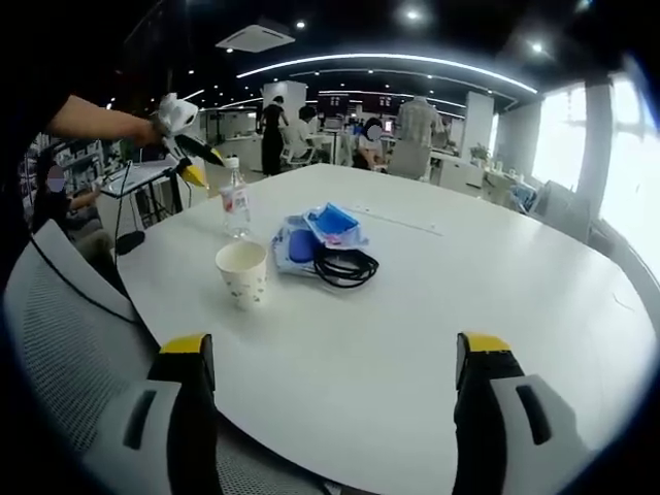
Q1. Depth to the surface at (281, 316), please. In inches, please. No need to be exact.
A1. 11 inches

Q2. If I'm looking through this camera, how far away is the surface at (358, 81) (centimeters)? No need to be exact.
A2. 461 centimeters

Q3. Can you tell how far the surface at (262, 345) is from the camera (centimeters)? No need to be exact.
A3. 24 centimeters

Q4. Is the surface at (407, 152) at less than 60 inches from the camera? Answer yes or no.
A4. no

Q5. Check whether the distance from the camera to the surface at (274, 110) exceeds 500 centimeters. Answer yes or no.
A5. no

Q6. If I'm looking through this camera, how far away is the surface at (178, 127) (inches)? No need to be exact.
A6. 11 inches

